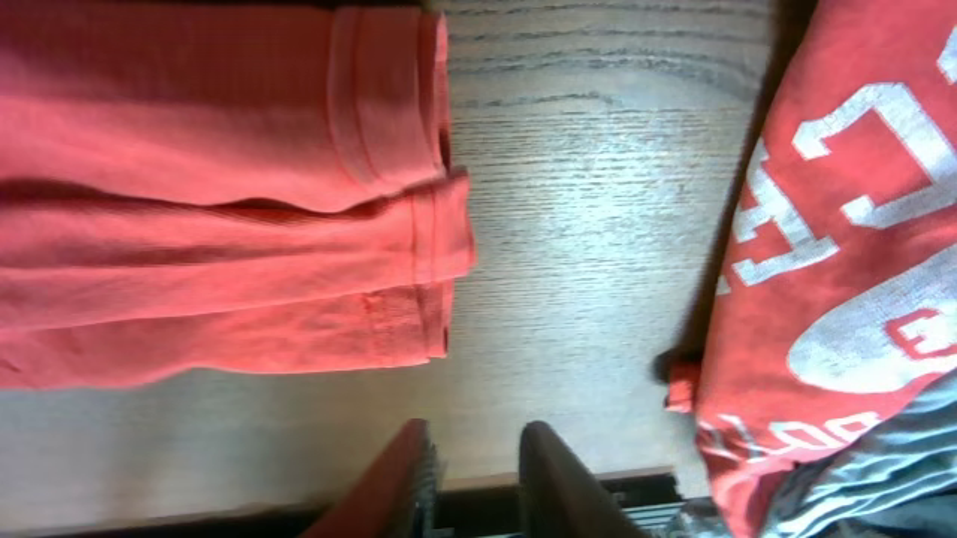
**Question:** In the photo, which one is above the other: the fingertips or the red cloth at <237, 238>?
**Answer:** The red cloth at <237, 238> appears above the fingertips in the photo.

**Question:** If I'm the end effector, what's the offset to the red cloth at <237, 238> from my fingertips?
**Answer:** I'd say 65 mm left, 23 mm up and 52 mm forward.

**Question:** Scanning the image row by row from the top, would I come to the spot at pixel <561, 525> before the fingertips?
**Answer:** No.

